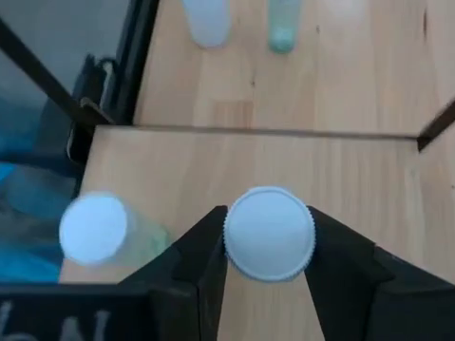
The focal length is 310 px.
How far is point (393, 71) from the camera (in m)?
0.244
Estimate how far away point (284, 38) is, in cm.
24.5
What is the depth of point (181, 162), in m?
0.186
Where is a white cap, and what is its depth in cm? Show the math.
Location: (270, 228)
Edges: (269, 186), (269, 281)
Size in the image = 281 - 186 = 95 px
Actual size ≈ 2.7 cm
Distance from the camera = focal length * actual size / size in the image = 310 * 2.7 / 95 = 8.8 cm
